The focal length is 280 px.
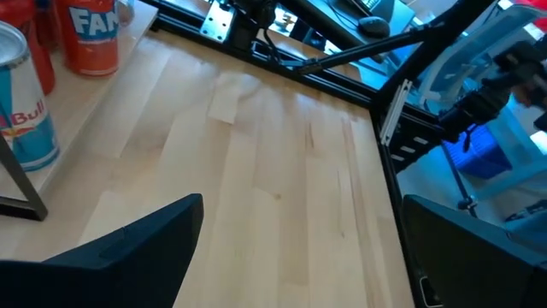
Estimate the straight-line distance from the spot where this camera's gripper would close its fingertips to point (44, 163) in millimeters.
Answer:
293

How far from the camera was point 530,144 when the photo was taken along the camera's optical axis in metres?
2.034

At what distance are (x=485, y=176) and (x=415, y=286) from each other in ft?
8.094

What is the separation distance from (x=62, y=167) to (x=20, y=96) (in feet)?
0.480

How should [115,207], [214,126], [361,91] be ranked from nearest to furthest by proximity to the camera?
[115,207]
[214,126]
[361,91]

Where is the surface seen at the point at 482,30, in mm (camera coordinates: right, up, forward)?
(1244, 762, 1648)

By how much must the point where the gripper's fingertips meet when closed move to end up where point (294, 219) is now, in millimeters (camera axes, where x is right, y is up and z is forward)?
(18, -77, 314)

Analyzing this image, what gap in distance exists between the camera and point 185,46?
0.542m

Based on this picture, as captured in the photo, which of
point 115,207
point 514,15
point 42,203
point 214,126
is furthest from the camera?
point 514,15

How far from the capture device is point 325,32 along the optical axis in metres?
0.765

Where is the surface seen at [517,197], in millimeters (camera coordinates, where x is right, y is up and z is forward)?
(1952, -326, 2210)

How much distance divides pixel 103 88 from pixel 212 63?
9.07 inches

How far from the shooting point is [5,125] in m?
0.215

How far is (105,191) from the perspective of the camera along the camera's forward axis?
334 mm

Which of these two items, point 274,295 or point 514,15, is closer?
point 274,295

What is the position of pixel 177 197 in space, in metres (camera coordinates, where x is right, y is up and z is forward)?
(-0.131, -0.054, 0.367)

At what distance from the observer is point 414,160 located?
2.684ft

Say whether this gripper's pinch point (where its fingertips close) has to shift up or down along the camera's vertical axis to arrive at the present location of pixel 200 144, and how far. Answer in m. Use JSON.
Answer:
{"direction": "up", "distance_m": 0.039}

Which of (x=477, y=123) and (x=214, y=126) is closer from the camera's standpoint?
(x=214, y=126)

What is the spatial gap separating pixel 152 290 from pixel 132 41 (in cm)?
46.0

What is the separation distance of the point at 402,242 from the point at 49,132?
0.525 meters

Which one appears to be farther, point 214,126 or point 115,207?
point 214,126

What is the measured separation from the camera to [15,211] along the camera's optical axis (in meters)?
0.283

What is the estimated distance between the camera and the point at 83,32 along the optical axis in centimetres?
30.5

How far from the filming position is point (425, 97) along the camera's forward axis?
5.719 feet

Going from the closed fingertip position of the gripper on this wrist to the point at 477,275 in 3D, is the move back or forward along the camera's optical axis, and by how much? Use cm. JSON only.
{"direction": "back", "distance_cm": 3.9}

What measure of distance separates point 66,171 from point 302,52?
1.847ft
